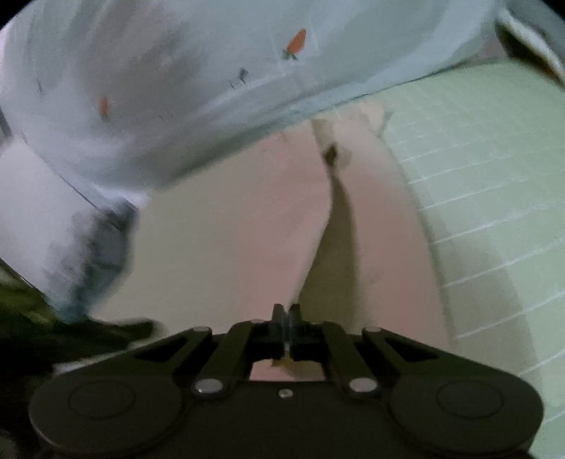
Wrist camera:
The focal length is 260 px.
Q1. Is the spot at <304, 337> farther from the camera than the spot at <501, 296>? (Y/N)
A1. N

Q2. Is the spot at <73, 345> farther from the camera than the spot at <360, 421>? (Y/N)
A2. Y

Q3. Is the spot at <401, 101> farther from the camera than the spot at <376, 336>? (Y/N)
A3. Y

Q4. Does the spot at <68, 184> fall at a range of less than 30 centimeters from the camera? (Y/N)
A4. N

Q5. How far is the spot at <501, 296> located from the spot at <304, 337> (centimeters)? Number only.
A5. 18.2

